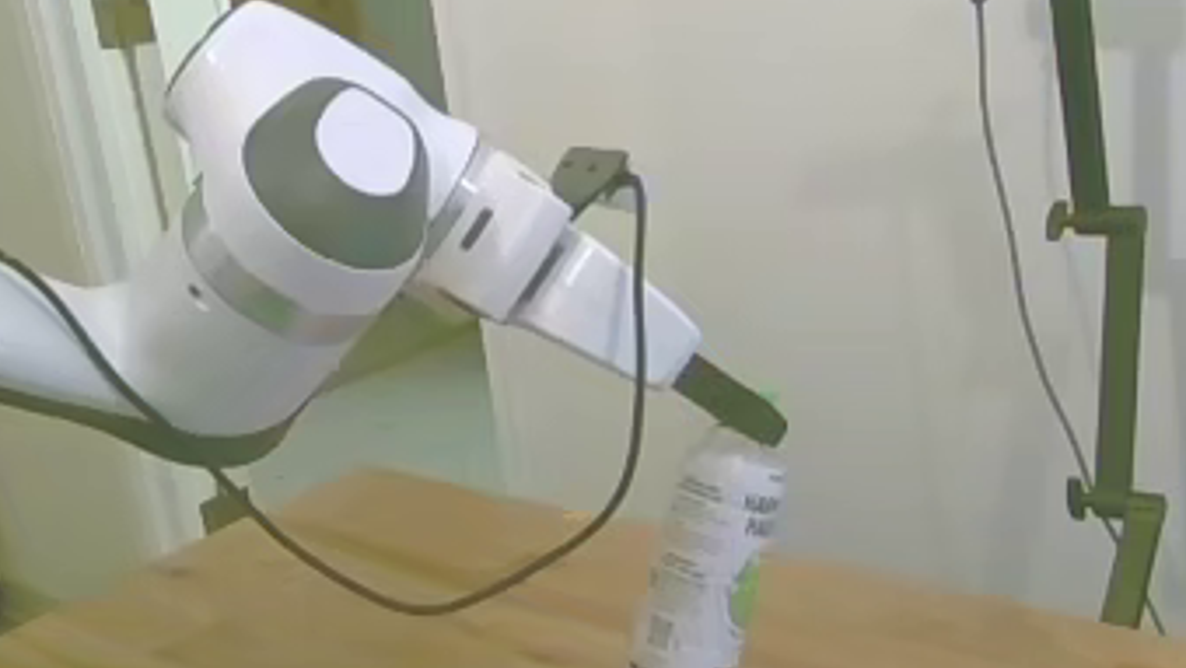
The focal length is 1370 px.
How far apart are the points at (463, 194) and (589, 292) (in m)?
0.083
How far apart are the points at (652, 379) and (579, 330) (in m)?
0.042
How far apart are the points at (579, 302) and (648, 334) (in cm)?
3.5
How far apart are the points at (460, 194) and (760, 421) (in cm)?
20.7
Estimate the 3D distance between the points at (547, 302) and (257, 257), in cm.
13.4
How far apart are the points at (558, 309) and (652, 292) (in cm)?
4.4
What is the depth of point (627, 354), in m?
0.624
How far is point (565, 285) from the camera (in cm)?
62.1
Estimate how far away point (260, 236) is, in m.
0.556
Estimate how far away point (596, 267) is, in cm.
62.1
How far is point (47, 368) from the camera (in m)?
0.574
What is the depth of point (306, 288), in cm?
56.4
